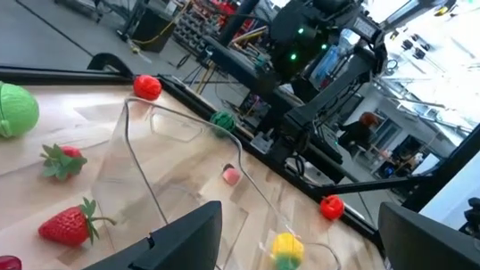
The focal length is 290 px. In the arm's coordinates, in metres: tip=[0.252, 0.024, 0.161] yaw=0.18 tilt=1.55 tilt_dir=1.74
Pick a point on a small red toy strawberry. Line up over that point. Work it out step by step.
Small red toy strawberry: at (68, 230)
Going straight down, the gripper lands: below the picture
Offset right in the picture ≈ -0.096 m
Offset up in the picture ≈ 0.089 m
Picture right, in the arm's axes = (cos(yaw), sin(yaw)) = (cos(0.18), sin(0.18)) = (0.984, 0.179)
Picture up, in the arm's axes = (-sin(yaw), cos(yaw)) = (-0.179, 0.984)
Move = offset right × picture right + offset up × picture up = -0.096 × (0.984, 0.179) + 0.089 × (-0.179, 0.984) = (-0.110, 0.070) m
Target = tip + move = (0.252, 0.024) + (-0.110, 0.070) = (0.142, 0.094) m
Length of the move = √((-0.110)² + 0.070²) = 0.130 m
Lined up already (within 0.02 m)? 0.130 ≥ 0.02, so no
